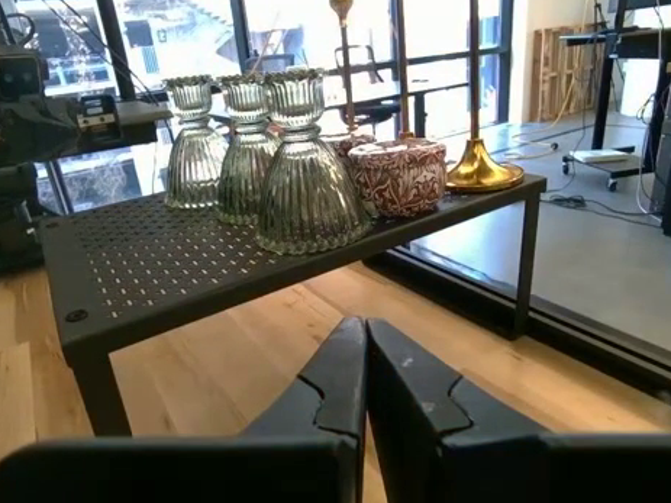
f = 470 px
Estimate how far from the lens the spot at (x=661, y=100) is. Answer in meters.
2.93

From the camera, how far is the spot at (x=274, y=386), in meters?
0.36

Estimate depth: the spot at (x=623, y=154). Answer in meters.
3.34

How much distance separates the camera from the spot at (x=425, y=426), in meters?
0.06

